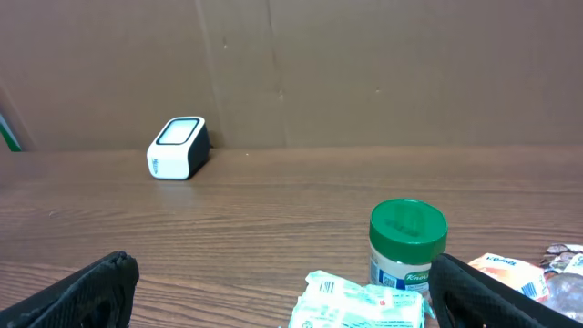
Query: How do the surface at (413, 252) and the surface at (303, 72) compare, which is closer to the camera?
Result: The surface at (413, 252)
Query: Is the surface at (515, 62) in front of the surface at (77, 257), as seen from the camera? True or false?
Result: False
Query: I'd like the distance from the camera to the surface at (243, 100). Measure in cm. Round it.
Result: 63 cm
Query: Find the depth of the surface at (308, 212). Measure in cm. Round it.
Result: 43 cm
